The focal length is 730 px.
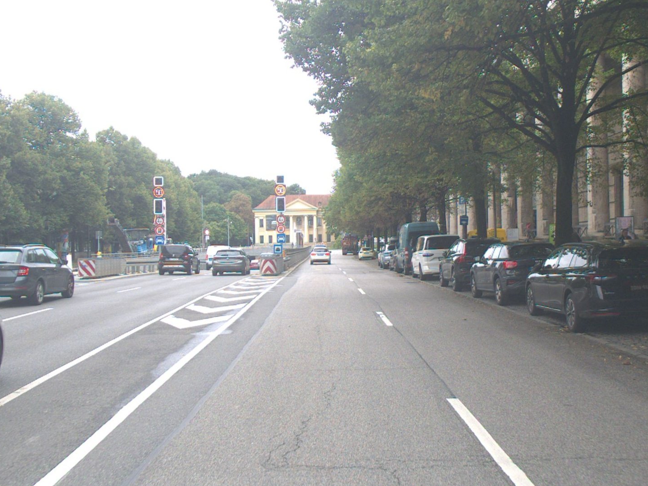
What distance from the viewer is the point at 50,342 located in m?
12.0

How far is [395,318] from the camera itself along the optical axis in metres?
15.6

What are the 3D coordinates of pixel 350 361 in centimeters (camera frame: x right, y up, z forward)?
(35, -150, 972)

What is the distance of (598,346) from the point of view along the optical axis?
11.0m

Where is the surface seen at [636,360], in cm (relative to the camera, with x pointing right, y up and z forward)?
(418, -150, 965)

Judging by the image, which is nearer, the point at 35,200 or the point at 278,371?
the point at 278,371

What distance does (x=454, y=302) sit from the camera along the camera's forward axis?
19998 millimetres

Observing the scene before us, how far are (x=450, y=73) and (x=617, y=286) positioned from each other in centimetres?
550

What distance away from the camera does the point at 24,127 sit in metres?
74.9

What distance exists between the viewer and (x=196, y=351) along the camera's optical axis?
1067 centimetres

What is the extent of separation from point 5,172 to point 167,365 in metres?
62.3

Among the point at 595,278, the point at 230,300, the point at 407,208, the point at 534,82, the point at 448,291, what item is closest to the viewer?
the point at 595,278

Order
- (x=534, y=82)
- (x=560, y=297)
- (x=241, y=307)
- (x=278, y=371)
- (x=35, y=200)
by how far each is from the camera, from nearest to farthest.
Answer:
(x=278, y=371)
(x=560, y=297)
(x=241, y=307)
(x=534, y=82)
(x=35, y=200)

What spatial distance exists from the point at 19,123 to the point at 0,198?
11.0 m

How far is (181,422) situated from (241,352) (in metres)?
4.31

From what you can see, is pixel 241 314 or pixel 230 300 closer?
pixel 241 314

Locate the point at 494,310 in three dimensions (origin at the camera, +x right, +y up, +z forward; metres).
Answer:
(4.08, -1.54, 17.34)

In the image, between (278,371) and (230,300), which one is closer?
(278,371)

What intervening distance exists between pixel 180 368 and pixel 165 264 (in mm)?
31200

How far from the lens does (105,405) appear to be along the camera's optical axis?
7.13 meters

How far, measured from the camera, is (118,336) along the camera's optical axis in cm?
1265

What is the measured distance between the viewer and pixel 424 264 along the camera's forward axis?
31274 millimetres

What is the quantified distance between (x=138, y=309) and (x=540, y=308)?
380 inches
